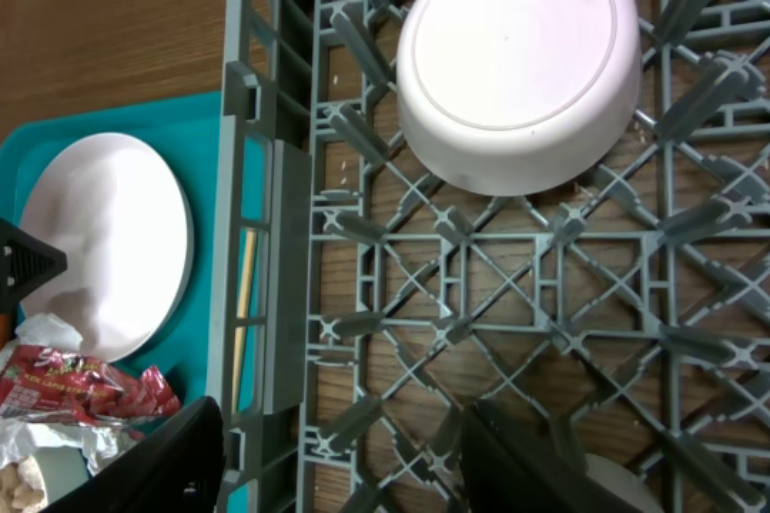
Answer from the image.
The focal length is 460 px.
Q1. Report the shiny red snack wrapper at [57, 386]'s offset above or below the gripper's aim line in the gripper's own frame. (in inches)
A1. Move the gripper 6.2in down.

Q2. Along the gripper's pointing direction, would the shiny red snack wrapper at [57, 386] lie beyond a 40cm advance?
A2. No.

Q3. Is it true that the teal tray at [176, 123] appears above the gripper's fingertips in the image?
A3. Yes.

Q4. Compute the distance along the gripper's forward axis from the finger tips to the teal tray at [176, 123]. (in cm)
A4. 31.3cm ahead.

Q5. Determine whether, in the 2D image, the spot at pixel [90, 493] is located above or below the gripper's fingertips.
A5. In the 2D image, the spot at pixel [90, 493] is below the gripper's fingertips.

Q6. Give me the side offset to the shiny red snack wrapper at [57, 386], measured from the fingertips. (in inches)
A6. That's 8.3in left.

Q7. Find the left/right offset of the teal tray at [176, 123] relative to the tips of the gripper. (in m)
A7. 0.136m left, approximately.

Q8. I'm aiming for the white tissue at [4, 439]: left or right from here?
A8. For the white tissue at [4, 439], it's left.

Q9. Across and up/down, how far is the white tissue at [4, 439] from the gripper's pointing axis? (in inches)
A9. It's 9.1in left and 6.9in down in the gripper's frame.

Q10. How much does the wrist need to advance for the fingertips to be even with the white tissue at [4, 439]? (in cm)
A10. Still 15.9cm.

